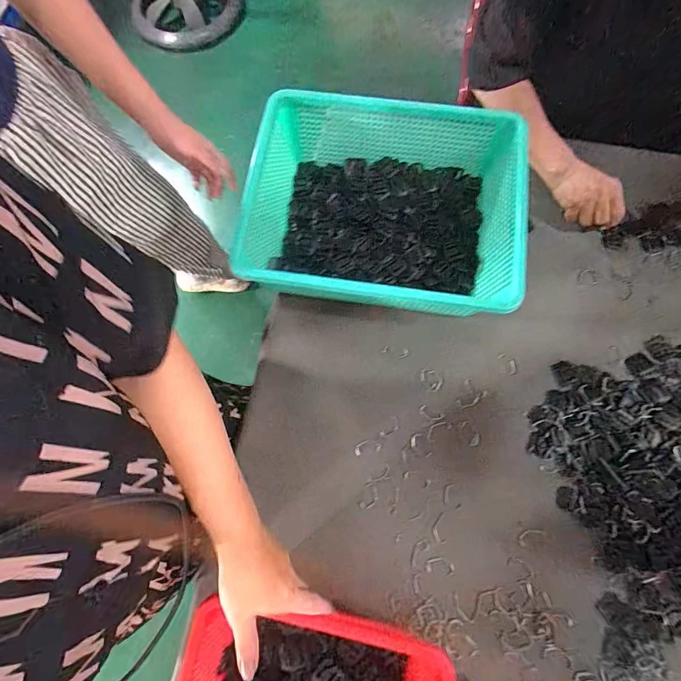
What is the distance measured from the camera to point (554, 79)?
0.63 metres

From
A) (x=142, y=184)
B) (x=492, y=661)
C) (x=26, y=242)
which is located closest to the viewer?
(x=26, y=242)

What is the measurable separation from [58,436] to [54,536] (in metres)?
0.06

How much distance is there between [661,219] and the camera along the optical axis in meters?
0.64

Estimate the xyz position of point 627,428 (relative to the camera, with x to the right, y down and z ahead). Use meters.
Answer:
(0.403, 0.123, 0.523)

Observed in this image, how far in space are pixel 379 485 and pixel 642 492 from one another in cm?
34.7

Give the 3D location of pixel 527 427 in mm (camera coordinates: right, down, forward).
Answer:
(272, 126, 541)

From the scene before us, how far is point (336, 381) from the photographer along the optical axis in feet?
1.90

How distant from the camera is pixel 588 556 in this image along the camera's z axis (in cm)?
49.7

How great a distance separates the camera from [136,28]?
1533 mm

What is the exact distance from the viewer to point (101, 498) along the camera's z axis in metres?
0.22

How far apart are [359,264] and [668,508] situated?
0.54 metres

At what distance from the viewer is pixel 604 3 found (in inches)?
21.44

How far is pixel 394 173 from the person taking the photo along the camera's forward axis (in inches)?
25.02

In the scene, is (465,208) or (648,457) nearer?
(648,457)

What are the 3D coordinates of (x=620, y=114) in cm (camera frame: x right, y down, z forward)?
(50.1, -40.5, 66.8)

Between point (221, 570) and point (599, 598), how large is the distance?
485mm

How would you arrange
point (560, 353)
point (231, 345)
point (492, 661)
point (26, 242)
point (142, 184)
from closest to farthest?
1. point (26, 242)
2. point (492, 661)
3. point (560, 353)
4. point (142, 184)
5. point (231, 345)

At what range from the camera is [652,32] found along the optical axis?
0.56 m

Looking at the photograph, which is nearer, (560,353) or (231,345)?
(560,353)

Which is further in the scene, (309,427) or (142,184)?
(142,184)

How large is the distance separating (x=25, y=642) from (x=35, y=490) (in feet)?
0.26

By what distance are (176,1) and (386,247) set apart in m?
1.77
